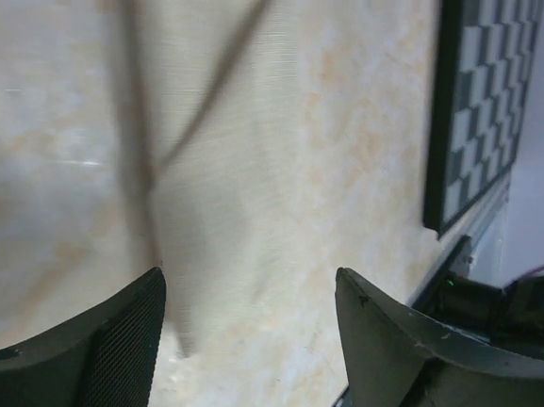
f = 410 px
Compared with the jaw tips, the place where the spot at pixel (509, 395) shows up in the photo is lower.
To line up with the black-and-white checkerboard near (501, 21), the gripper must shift right.
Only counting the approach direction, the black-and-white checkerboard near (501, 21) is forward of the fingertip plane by 34 cm.
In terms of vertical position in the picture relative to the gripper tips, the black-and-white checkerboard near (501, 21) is further up.
